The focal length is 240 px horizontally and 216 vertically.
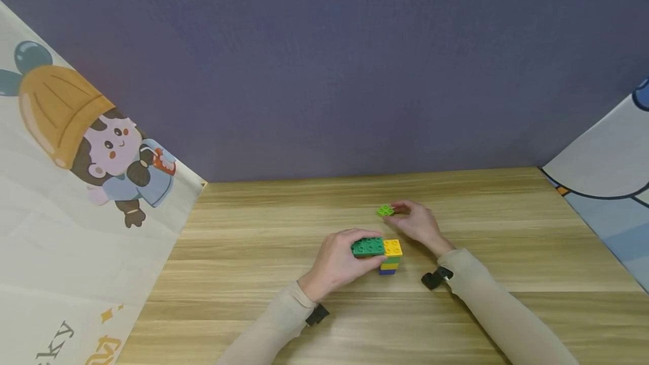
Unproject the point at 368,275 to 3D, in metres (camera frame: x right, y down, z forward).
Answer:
(0.104, 0.229, 0.527)

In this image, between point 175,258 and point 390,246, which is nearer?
point 390,246

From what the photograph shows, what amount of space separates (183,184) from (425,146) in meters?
0.760

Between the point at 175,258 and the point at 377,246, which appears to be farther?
the point at 175,258

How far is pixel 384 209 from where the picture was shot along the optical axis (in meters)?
0.607

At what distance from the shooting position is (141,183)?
0.541 m

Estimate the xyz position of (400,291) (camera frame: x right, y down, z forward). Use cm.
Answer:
(16.1, 24.8, 48.4)

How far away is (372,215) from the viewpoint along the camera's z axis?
613mm

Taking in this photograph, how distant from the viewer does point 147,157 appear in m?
0.571

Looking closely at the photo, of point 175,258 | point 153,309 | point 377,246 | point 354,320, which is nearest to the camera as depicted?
point 377,246

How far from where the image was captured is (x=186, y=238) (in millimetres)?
625

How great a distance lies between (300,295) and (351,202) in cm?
33.6

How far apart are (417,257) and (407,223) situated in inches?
3.82

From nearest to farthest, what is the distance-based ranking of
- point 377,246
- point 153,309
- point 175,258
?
point 377,246, point 153,309, point 175,258

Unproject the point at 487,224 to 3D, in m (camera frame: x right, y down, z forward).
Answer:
(0.398, 0.112, 0.570)

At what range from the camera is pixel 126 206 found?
496 millimetres

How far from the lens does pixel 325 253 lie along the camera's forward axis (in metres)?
0.394

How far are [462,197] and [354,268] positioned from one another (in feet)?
1.370

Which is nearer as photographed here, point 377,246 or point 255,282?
point 377,246

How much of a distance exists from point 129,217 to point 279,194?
13.79 inches

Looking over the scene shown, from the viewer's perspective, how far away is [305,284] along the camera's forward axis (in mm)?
380

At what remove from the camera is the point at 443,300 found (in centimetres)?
46.4

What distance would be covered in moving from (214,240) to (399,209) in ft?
1.591
